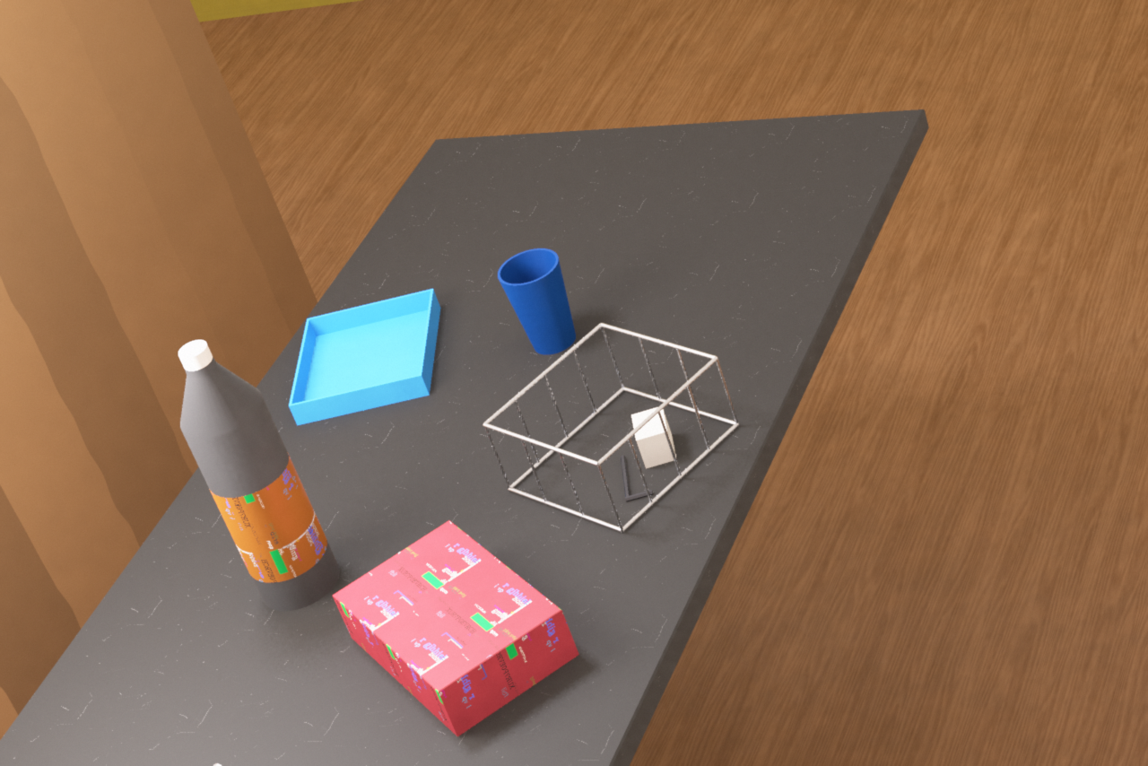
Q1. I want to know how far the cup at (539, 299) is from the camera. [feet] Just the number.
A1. 9.2

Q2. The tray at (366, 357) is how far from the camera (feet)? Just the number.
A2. 9.7

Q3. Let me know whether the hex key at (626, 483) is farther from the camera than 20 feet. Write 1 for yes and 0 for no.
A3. 0

